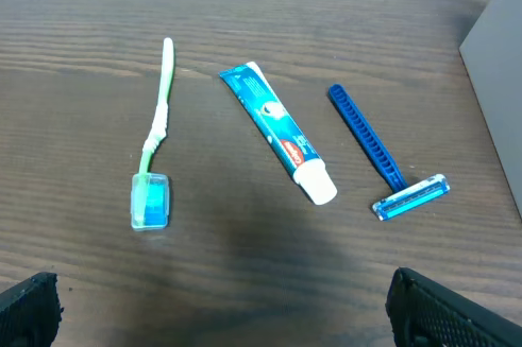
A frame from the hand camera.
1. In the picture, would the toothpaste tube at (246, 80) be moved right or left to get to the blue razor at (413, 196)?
right
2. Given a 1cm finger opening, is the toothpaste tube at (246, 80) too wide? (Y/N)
Y
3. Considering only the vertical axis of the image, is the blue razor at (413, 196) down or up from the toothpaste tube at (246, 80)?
down
